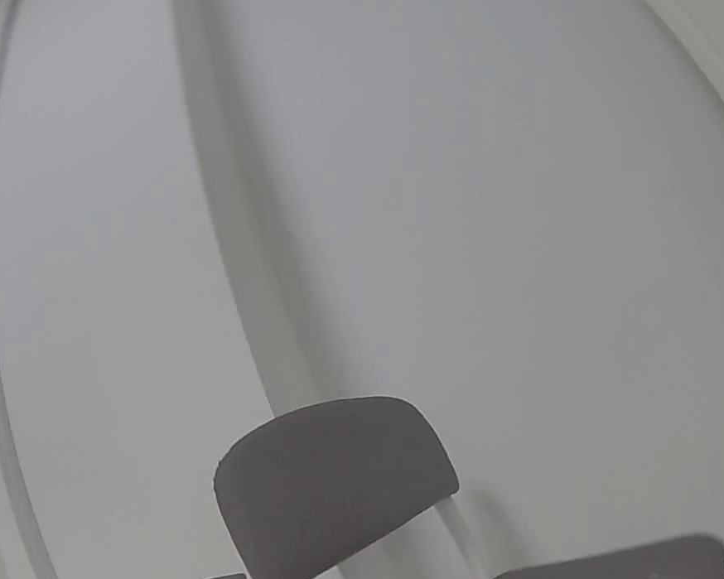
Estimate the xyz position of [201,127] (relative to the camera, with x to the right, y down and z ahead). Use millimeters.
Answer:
(-351, -356, 917)

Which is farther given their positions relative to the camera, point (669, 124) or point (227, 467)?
point (669, 124)

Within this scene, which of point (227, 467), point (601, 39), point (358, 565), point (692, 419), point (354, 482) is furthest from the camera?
point (601, 39)

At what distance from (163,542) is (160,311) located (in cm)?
39.4

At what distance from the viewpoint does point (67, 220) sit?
2.787 ft

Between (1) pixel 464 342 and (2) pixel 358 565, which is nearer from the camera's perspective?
(2) pixel 358 565

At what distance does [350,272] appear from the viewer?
0.980 metres

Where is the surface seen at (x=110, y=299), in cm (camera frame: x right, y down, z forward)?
(-47.1, 0.4, 76.6)

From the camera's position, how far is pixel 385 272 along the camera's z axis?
0.962m

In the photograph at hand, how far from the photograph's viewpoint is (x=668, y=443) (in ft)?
2.377

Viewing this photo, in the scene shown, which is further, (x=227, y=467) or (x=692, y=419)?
(x=692, y=419)

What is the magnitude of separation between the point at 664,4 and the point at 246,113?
1069 millimetres

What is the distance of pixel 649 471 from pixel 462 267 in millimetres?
612

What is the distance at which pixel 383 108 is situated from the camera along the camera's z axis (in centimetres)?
108.4

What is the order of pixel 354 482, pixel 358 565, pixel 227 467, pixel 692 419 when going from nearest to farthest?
pixel 227 467 < pixel 354 482 < pixel 358 565 < pixel 692 419

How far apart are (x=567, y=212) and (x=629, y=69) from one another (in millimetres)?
511

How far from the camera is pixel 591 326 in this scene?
831 mm

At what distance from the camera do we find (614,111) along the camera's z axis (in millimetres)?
957

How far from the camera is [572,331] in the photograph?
32.98 inches

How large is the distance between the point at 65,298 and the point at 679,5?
1.403m

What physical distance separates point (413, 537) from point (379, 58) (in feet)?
3.941

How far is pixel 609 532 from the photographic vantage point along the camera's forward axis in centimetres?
70.3

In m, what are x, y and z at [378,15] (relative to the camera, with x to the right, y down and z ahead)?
(0.023, -0.810, 1.187)
